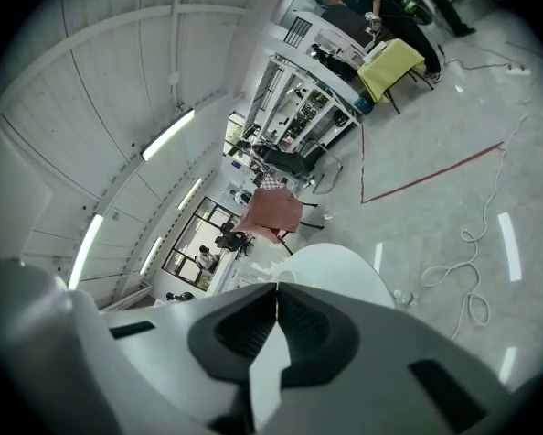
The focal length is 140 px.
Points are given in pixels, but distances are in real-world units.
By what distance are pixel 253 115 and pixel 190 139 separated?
5.008 ft

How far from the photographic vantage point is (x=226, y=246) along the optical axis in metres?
4.019

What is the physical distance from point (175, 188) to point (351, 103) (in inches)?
171.69

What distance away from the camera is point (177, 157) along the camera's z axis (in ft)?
8.567

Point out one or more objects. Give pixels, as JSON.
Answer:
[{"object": "cup", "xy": [282, 277]}]

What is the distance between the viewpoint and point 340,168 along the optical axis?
1620mm

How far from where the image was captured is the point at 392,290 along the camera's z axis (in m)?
0.545

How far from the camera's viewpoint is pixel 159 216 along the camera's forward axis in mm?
2935

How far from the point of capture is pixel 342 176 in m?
1.544

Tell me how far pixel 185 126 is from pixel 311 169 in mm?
2598

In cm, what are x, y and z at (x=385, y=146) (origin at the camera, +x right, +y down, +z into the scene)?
(112.6, -70.3, 102.4)

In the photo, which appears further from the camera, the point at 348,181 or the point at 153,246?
the point at 153,246

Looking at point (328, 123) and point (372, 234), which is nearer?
point (372, 234)

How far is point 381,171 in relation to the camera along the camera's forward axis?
976mm

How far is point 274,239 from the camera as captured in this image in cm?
153.9

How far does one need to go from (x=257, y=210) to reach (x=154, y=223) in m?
3.198

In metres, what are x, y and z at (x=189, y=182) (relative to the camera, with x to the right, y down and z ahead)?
(-2.345, -0.981, 3.572)

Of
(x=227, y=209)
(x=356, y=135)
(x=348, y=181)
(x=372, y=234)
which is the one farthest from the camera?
(x=227, y=209)
